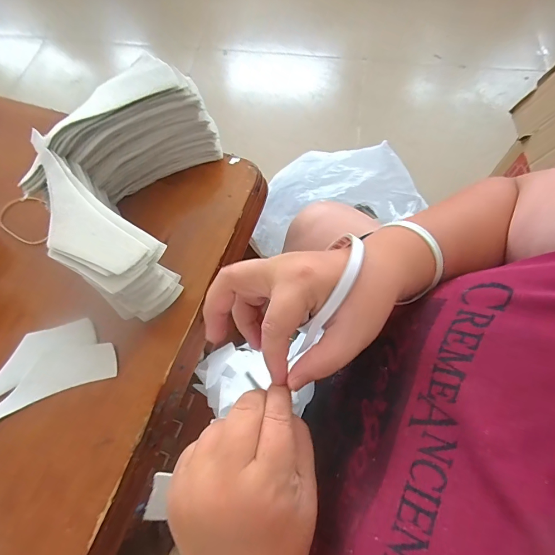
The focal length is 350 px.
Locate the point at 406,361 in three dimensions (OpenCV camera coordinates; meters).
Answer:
(0.087, 0.057, 0.240)

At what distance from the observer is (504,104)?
1.085m

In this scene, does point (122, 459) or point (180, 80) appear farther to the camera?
point (180, 80)

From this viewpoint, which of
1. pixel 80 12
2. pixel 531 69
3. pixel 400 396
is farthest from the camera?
pixel 80 12

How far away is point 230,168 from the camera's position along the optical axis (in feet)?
1.706

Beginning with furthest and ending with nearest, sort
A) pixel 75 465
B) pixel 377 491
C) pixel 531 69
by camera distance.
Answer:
pixel 531 69 > pixel 75 465 > pixel 377 491

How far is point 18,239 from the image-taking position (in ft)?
1.585

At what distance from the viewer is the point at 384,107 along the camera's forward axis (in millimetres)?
1175

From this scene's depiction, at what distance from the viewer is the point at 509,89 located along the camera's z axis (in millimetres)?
1136

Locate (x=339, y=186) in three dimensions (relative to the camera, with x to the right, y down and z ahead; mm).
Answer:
(119, -174, 679)

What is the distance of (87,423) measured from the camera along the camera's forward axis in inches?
14.98

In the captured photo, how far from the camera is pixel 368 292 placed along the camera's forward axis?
23.0 cm

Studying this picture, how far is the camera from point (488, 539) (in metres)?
0.158

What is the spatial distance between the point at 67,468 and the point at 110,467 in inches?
1.72

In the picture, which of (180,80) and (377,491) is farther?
(180,80)

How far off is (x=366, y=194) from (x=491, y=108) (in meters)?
0.695

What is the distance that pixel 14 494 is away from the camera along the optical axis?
0.354 meters

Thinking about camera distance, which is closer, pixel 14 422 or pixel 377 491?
pixel 377 491

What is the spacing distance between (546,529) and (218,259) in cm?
38.7

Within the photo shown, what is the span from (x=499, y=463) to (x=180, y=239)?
0.405 meters

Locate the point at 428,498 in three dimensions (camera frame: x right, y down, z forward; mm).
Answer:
(79, 115, 185)

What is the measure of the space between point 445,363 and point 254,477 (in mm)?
130
